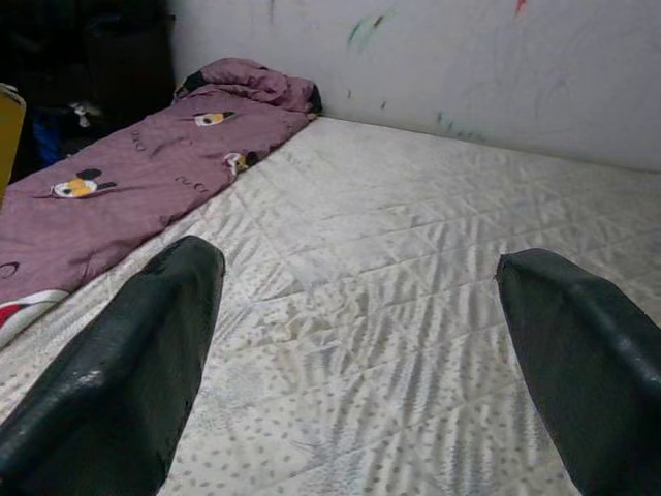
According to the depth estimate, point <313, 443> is 20 inches from the camera.
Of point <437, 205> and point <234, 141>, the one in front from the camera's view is point <437, 205>.
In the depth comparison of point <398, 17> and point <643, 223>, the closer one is point <643, 223>.
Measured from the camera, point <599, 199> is 42 inches away.
